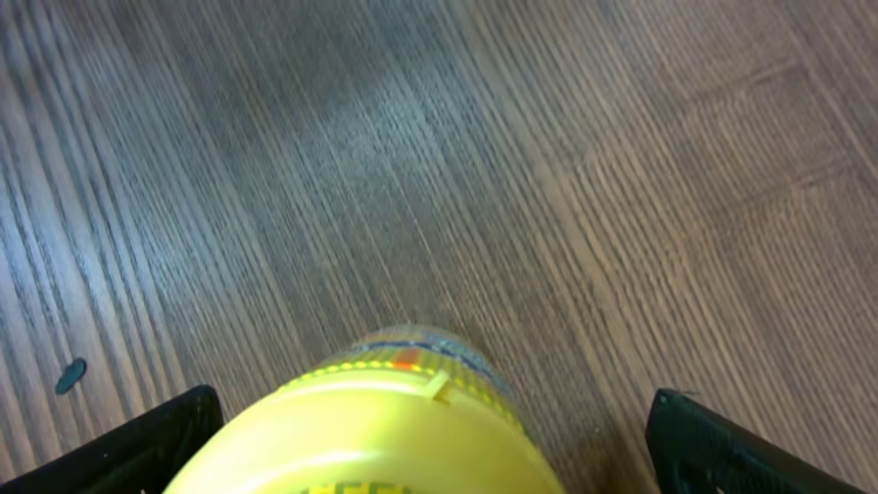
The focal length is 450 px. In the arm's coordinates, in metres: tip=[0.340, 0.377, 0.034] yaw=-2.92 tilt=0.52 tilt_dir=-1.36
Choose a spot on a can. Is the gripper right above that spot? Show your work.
Can: at (394, 423)
Going straight down, the gripper lands at: (433, 370)
Gap right in the picture ≈ -0.005 m
Gap up in the picture ≈ 0.010 m, ignoring height (the point only appears below the landing spot because of the viewpoint)
Picture right, in the arm's axes = (cos(yaw), sin(yaw)) = (cos(-2.92), sin(-2.92)) = (-0.976, -0.220)
Picture up, in the arm's axes = (-sin(yaw), cos(yaw)) = (0.220, -0.976)
Move = gap right × picture right + gap up × picture up = -0.005 × (-0.976, -0.220) + 0.010 × (0.220, -0.976) = (0.007, -0.009) m
Target = tip + move = (0.340, 0.377) + (0.007, -0.009) = (0.347, 0.368) m
Length of the move = √(0.007² + (-0.009)²) = 0.011 m
Lined up (within 0.02 m)? 0.011 < 0.02, so yes
